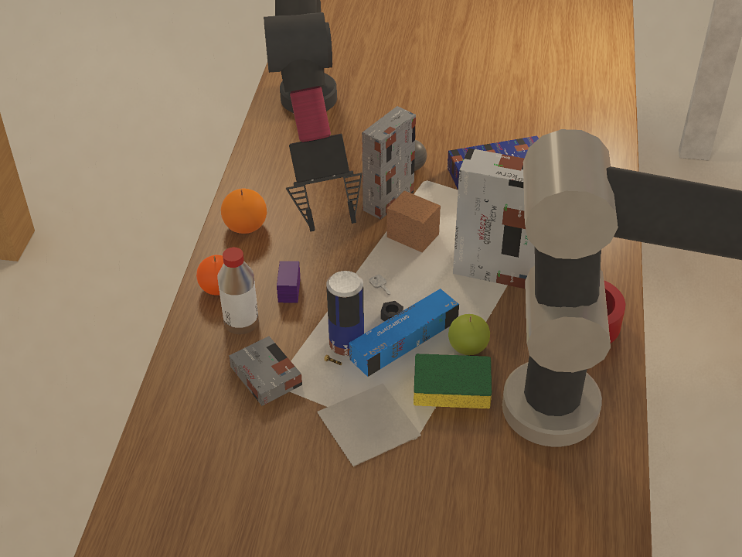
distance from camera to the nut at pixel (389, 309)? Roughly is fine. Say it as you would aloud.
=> One hundred seventy-two centimetres.
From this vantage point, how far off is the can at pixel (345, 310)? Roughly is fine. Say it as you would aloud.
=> One hundred fifty-eight centimetres.
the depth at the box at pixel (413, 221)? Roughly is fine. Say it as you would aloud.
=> One hundred seventy-eight centimetres.
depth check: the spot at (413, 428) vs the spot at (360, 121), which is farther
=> The spot at (360, 121).
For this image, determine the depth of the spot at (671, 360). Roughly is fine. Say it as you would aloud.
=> Two hundred eighty-three centimetres.
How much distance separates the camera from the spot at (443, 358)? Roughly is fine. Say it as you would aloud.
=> One hundred sixty-one centimetres.
